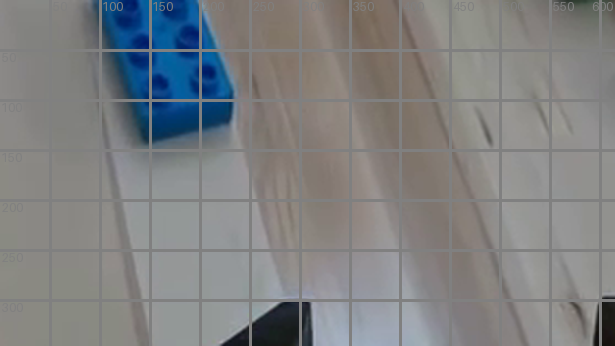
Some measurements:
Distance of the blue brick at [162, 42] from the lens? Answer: Roughly 25.0 cm
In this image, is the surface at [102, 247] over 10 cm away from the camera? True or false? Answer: True
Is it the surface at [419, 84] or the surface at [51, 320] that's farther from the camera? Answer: The surface at [419, 84]
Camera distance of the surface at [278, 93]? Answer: Roughly 27.0 cm
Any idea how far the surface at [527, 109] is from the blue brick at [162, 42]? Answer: Roughly 14.3 cm
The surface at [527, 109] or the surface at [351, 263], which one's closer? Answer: The surface at [351, 263]
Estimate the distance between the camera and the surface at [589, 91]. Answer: Roughly 29.1 cm
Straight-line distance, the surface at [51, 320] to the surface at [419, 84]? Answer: Roughly 15.7 cm
